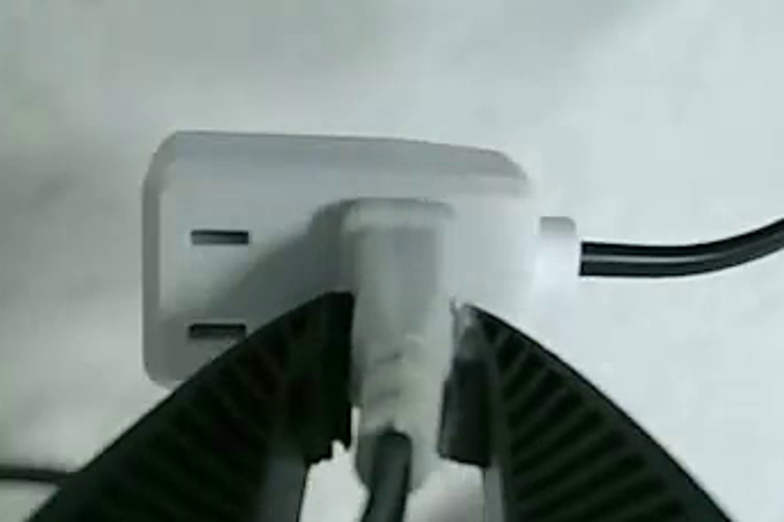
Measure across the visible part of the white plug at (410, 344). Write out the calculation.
Physical size ≈ 1.3 cm
Opposite edges: (352, 346), (452, 343)
Size in pixels = √((452 - 352)² + (346 - 343)²) = 100 px
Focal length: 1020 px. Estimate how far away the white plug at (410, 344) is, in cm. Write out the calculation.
Distance = focal length · physical size / size in pixels = 1020 · 1.3 / 100 = 13.3 cm
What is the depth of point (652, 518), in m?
0.095
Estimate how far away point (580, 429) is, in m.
0.110
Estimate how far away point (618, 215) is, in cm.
21.7
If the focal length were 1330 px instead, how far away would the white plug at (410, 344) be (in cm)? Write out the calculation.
Distance = focal length · physical size / size in pixels = 1330 · 1.3 / 100 = 17.3 cm
